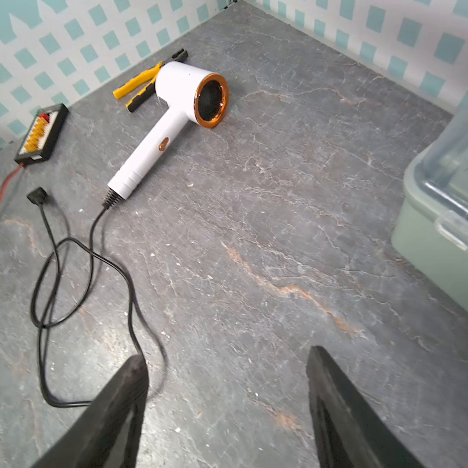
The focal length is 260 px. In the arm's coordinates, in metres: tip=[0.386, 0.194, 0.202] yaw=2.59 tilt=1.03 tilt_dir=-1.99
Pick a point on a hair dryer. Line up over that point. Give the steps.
Hair dryer: at (192, 88)
Spot straight below the gripper: (264, 391)
Offset right in the picture ≈ -0.072 m
Offset up in the picture ≈ 0.357 m
Picture right, in the arm's axes = (cos(yaw), sin(yaw)) = (cos(2.59), sin(2.59)) = (-0.852, 0.524)
Picture up, in the arm's axes = (-sin(yaw), cos(yaw)) = (-0.524, -0.852)
Move = offset right · picture right + offset up · picture up = -0.072 · (-0.852, 0.524) + 0.357 · (-0.524, -0.852) = (-0.126, -0.342) m
New position = tip + move = (0.386, 0.194) + (-0.126, -0.342) = (0.260, -0.148) m
Distance to move = √((-0.126)² + (-0.342)²) = 0.364 m
Already lined up (within 0.02 m)? 0.364 ≥ 0.02, so no
